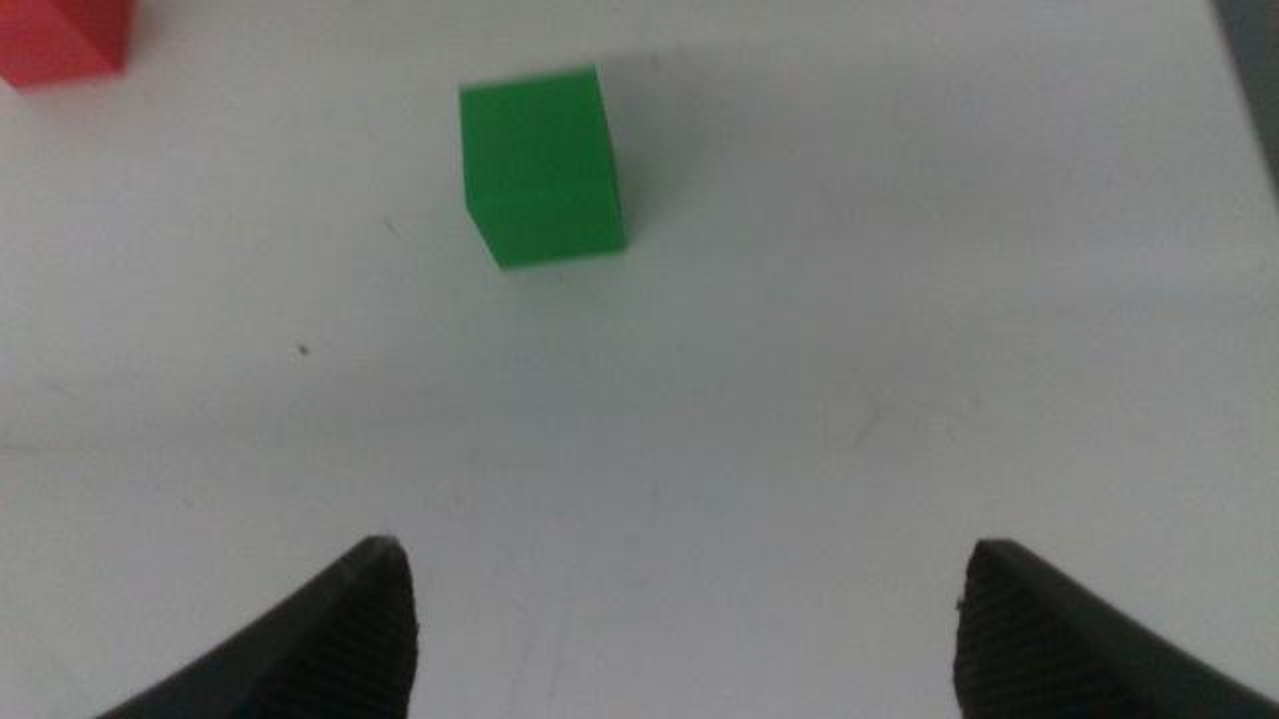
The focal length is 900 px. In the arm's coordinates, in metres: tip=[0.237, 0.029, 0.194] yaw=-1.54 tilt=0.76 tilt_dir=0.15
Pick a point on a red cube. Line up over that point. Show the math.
Red cube: pixel (64, 40)
Where the gripper would land: (726, 682)
Offset right in the picture: about -0.272 m
Offset up in the picture: about 0.255 m
Picture right, in the arm's axes = (cos(yaw), sin(yaw)) = (cos(-1.54), sin(-1.54)) = (0.031, -1.000)
Picture up, in the arm's axes = (-sin(yaw), cos(yaw)) = (1.000, 0.031)
Move = offset right * picture right + offset up * picture up = -0.272 * (0.031, -1.000) + 0.255 * (1.000, 0.031) = (0.247, 0.280) m
Target = tip + move = (0.237, 0.029) + (0.247, 0.280) = (0.484, 0.309) m
Distance to move = sqrt(0.247^2 + 0.280^2) = 0.373 m
Lined up to begin with (within 0.02 m)? 0.373 >= 0.02, so no
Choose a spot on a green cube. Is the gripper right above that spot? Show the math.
Green cube: pixel (540, 168)
Where the gripper would land: (726, 682)
Offset right in the picture: about -0.059 m
Offset up in the picture: about 0.168 m
Picture right, in the arm's axes = (cos(yaw), sin(yaw)) = (cos(-1.54), sin(-1.54)) = (0.031, -1.000)
Picture up, in the arm's axes = (-sin(yaw), cos(yaw)) = (1.000, 0.031)
Move = offset right * picture right + offset up * picture up = -0.059 * (0.031, -1.000) + 0.168 * (1.000, 0.031) = (0.166, 0.064) m
Target = tip + move = (0.237, 0.029) + (0.166, 0.064) = (0.403, 0.093) m
Distance to move = sqrt(0.166^2 + 0.064^2) = 0.178 m
Lined up (within 0.02 m)? 0.178 >= 0.02, so no
